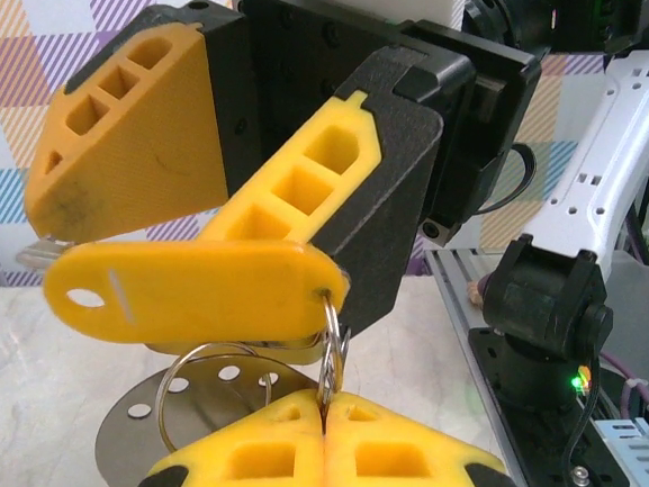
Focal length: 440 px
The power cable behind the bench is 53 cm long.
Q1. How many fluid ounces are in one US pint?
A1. There are 16 US fluid ounces in one US pint.

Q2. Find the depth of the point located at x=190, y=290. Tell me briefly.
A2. About 7.7 cm.

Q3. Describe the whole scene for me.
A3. Yellow and black gripper fingers are close to the camera, with a yellow-covered key and metal rings held between them. Below is a pale marbled surface with a round grey metal disc that has holes in it. A white and black robot arm stands on the right, and a colourful patterned backdrop is behind.

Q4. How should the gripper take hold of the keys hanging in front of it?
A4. Pinch the metal ring gently and keep it steady.

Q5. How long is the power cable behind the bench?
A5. The power cable behind the bench is 53 cm long.

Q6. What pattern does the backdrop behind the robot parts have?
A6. It has a patchwork of coloured squares, many of them filled with diagonal stripes.

